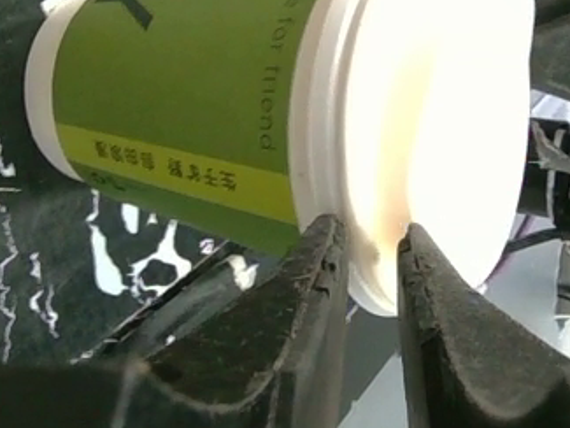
Question: distance camera the spot at (109, 46)
Round it.
Answer: 19 centimetres

Question: Which object, the spot at (9, 113) or the spot at (220, 60), has more distance to the camera?
Answer: the spot at (9, 113)

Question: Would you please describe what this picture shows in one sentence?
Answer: A gripper's two dark fingers are at the white rim of a green cup tipped on its side, with a shiny dark surface behind it.

Question: What's the depth of the green cup near (179, 113) in this frame? Round it.
Answer: 17 centimetres

Question: I want to know how far the green cup near (179, 113) is from the spot at (90, 176). Round it.
Answer: 5 centimetres

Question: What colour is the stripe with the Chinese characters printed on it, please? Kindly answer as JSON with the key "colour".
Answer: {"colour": "yellow"}

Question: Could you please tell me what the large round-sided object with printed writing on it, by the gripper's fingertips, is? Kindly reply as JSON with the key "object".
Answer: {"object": "cup"}

